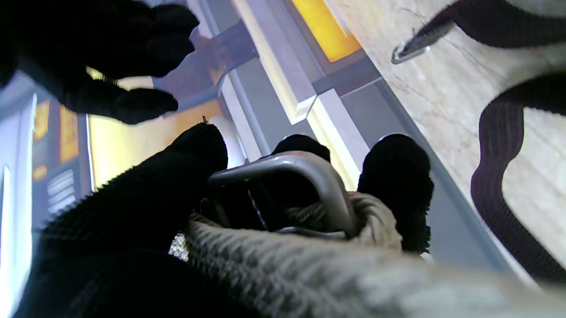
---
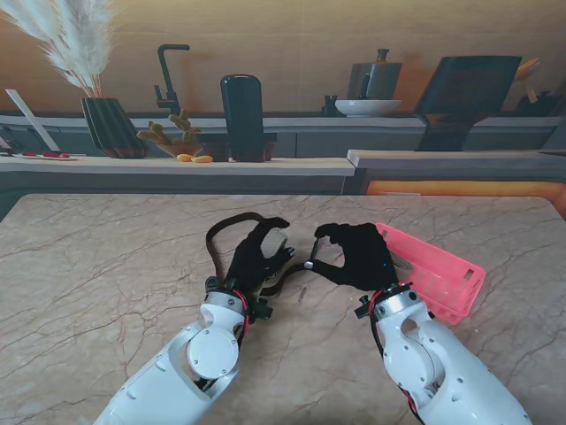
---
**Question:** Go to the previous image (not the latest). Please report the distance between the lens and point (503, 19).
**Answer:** 5.4 in

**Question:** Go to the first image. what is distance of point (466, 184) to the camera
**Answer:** 13.2 in

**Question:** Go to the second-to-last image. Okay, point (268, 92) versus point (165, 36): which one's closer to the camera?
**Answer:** Point (165, 36)

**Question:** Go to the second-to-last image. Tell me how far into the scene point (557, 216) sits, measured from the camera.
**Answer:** 7.9 in

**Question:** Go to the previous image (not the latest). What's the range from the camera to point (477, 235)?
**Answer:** 13.7 in

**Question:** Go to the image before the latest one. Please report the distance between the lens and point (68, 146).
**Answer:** 23.8 in

